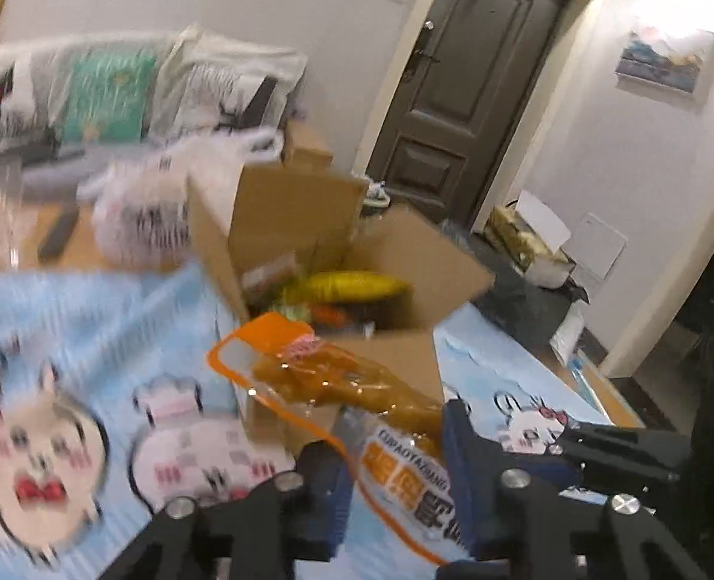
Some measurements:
Can you measure the spot at pixel column 239, row 25 to the white plastic bag @ column 145, row 203?
approximately 145 centimetres

What is the depth value of the spot at pixel column 195, row 125?
approximately 129 centimetres

